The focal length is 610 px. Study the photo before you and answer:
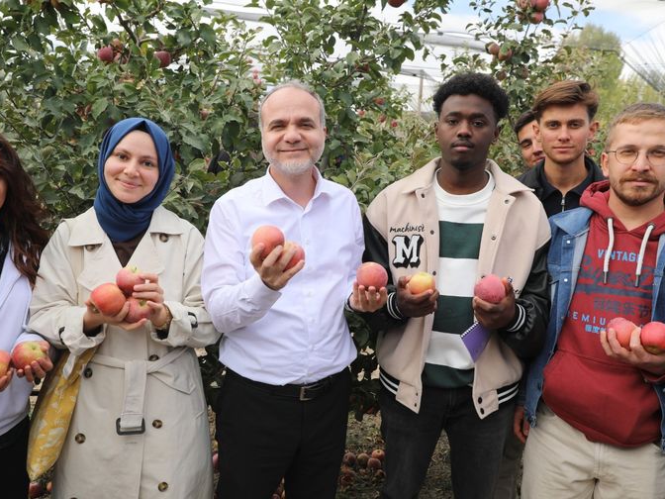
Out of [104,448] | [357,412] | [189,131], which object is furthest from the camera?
[357,412]

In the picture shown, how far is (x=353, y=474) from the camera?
4.04 metres

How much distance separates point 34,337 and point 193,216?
2.88ft

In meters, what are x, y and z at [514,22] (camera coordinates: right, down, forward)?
(1.33, -1.67, 4.58)

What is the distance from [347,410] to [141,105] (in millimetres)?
1635

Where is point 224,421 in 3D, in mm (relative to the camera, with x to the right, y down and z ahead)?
(-412, 652, 2315)

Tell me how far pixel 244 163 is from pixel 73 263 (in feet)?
3.72

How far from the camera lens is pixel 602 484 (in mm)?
2270

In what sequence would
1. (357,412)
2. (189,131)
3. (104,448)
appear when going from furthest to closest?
(357,412) > (189,131) > (104,448)

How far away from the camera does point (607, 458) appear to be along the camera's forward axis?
7.31 ft

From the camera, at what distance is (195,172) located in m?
2.86

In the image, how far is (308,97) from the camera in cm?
237

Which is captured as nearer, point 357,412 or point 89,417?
point 89,417

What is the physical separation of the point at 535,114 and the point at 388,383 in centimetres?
167

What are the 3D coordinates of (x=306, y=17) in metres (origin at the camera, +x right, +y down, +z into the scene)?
(-0.14, -1.22, 3.22)

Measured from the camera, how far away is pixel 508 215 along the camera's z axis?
2430 millimetres

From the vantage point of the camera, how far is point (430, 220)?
2431 mm

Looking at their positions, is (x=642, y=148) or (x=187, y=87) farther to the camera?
(x=187, y=87)

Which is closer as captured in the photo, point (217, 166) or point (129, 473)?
point (129, 473)

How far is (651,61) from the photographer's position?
13832mm

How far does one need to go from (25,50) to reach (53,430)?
5.67 ft

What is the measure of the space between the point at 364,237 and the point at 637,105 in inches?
45.3

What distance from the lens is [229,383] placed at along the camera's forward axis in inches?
91.8
